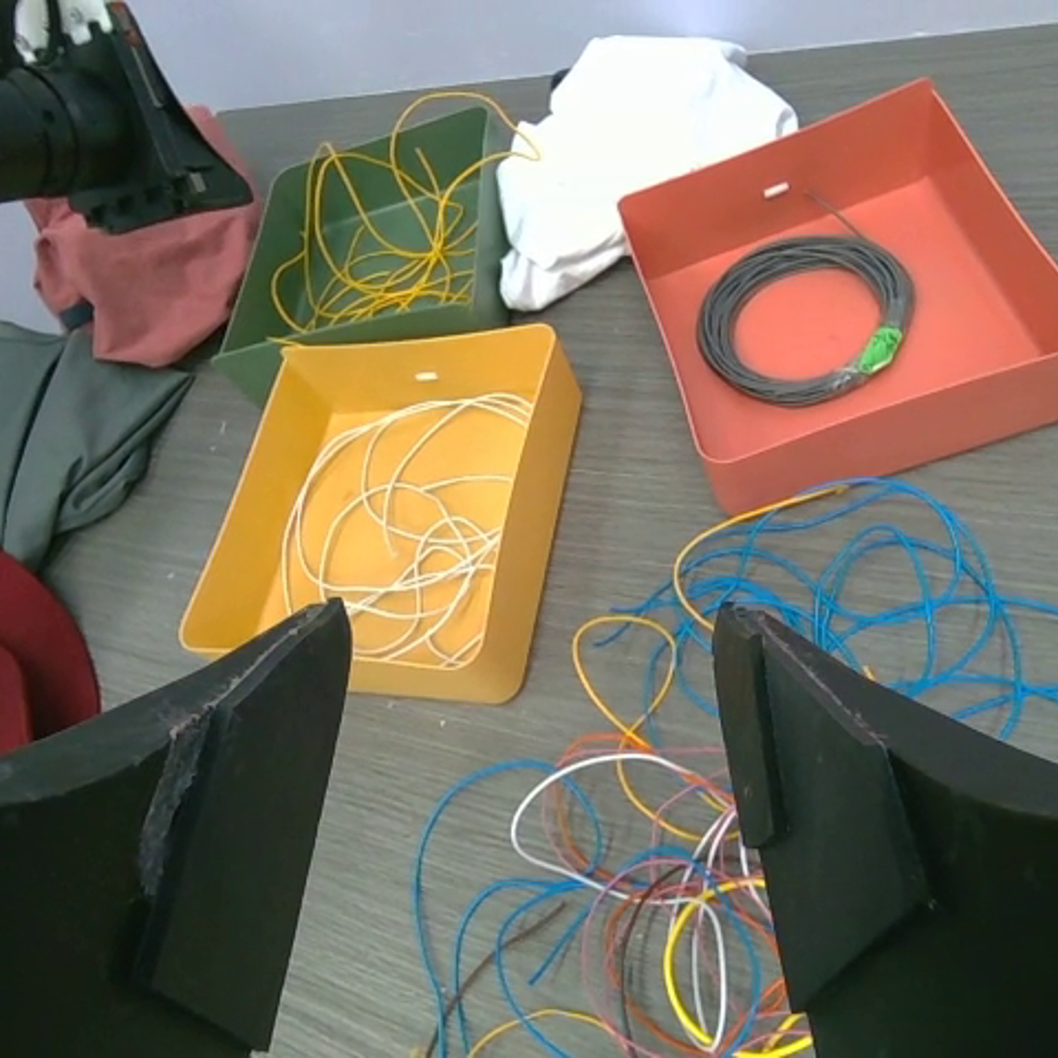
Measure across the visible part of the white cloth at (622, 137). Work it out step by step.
True size ≈ 20.0 cm
Edges: (505, 224), (741, 50)
Size in pixels = √((741 − 505)² + (224 − 50)²) = 293 px
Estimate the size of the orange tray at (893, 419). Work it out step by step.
True size ≈ 19.1 cm
Edges: (674, 373), (1029, 234)
Size in pixels = √((1029 − 674)² + (373 − 234)²) = 381 px
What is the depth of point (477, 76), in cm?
72.9
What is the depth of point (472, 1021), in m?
0.372
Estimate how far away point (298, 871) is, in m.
0.121
